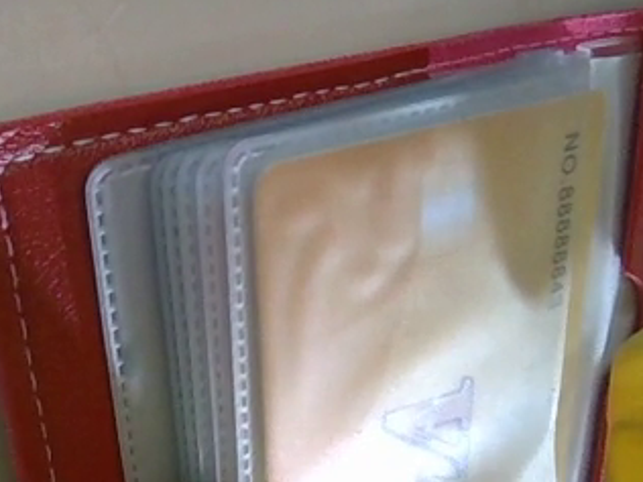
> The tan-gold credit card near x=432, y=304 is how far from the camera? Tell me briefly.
About 10.2 cm from the camera.
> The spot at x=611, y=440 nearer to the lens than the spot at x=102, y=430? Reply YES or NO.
NO
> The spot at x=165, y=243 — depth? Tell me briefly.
That's 8.0 cm.
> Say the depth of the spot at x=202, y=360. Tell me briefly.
Roughly 8.5 cm from the viewpoint.
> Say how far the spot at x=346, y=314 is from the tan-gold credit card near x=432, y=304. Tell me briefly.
I get 1.4 cm.
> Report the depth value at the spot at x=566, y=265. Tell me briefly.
It's 11.7 cm away.
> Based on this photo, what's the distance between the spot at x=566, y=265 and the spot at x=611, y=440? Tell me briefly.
Straight line: 2.4 cm.
